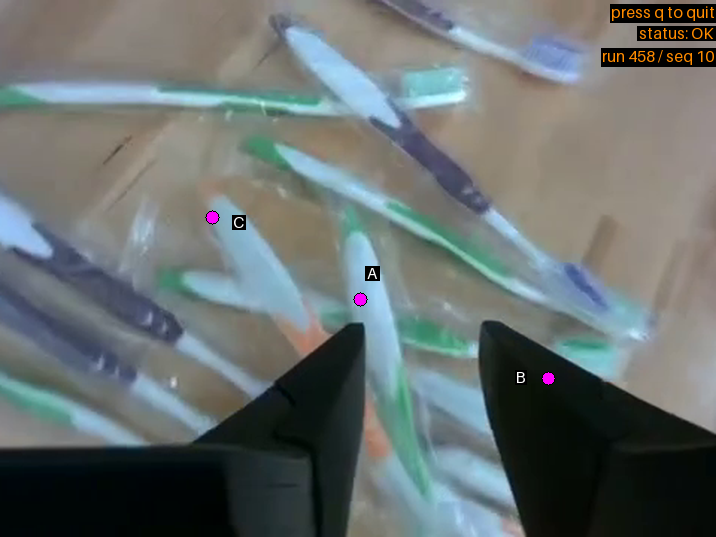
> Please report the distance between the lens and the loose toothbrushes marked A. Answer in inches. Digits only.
7.3
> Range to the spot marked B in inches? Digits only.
3.0
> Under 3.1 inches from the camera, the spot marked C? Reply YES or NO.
NO
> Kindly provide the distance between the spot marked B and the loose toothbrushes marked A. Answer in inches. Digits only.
4.5
